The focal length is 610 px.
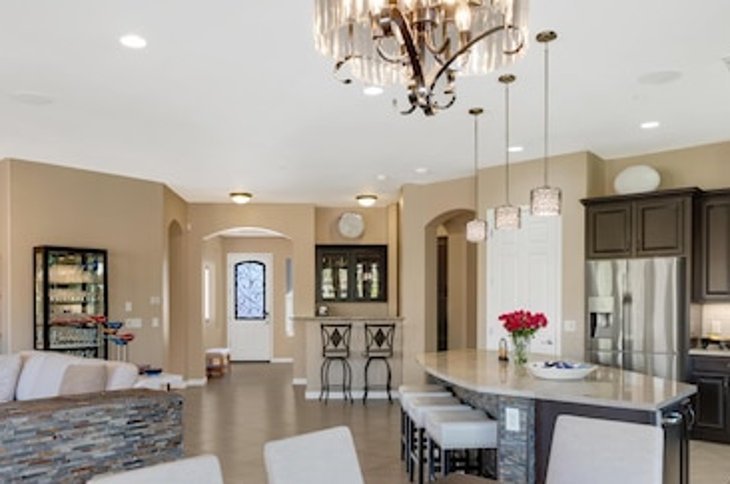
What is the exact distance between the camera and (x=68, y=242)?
708cm

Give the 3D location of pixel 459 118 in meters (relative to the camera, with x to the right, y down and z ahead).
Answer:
(0.81, -1.04, 5.41)

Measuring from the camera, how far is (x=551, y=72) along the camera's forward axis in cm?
433

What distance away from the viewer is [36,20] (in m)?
3.51

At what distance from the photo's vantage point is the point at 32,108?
16.5 feet

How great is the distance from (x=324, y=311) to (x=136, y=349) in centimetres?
318

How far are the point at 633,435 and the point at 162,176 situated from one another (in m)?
6.85

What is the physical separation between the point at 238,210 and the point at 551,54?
6.78 metres

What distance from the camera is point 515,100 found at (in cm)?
491

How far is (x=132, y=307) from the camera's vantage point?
24.9 feet

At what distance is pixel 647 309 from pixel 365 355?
3.85m

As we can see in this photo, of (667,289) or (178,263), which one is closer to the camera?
(667,289)

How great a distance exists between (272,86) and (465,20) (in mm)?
2876

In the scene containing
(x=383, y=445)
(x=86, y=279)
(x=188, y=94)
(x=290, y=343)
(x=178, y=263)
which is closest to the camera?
(x=188, y=94)

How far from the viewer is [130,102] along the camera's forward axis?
16.1 feet

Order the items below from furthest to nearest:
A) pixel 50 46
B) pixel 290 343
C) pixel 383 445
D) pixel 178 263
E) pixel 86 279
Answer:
pixel 290 343, pixel 178 263, pixel 86 279, pixel 383 445, pixel 50 46

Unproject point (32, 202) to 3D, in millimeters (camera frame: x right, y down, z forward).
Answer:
(-3716, -423, 6806)

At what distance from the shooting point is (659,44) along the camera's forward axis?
3867 mm

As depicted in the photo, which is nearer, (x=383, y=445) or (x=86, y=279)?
(x=383, y=445)

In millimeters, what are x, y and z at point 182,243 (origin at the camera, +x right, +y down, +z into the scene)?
(-2930, 63, 9721)

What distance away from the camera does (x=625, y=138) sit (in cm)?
600

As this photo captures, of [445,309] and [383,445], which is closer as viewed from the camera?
[383,445]

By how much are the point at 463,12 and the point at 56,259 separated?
6305 millimetres
